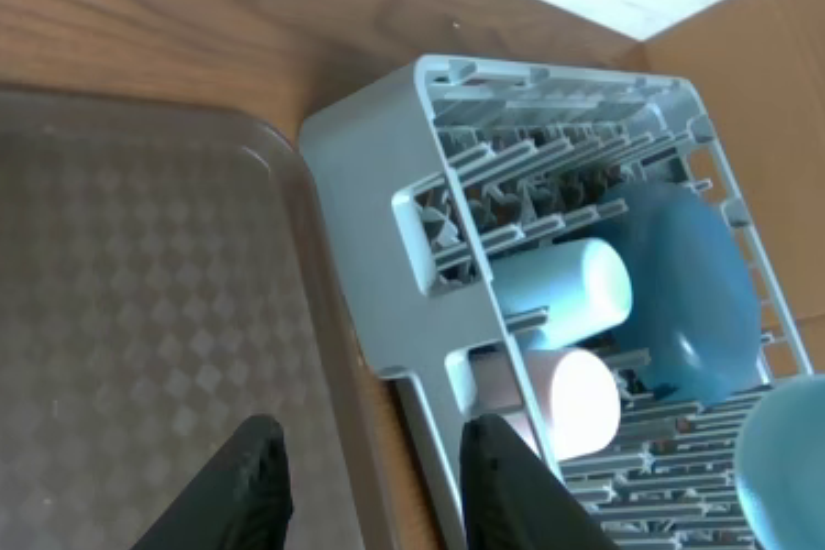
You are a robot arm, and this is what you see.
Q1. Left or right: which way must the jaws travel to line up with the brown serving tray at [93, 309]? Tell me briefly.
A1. Hmm, left.

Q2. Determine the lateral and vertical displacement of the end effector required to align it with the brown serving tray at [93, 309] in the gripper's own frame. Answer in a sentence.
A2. Move the gripper 13.0cm left and 11.7cm down.

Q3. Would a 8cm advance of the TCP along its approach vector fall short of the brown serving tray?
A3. Yes.

